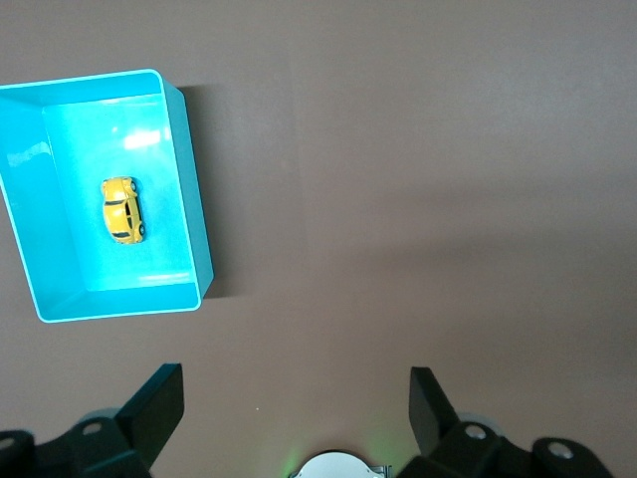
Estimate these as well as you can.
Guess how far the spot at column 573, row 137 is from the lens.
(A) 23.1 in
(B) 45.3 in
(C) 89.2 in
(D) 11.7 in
(A)
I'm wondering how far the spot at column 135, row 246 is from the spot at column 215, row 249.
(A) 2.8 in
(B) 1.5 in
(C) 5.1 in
(C)
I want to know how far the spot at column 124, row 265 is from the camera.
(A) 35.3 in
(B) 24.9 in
(B)
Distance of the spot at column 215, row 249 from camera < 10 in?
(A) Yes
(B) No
(B)
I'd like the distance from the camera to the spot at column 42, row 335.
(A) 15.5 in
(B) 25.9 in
(B)
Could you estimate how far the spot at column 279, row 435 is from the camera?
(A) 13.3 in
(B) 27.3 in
(B)
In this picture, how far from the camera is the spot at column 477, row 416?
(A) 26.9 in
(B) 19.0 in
(A)
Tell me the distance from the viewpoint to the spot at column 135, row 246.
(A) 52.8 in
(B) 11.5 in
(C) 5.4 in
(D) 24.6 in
(D)
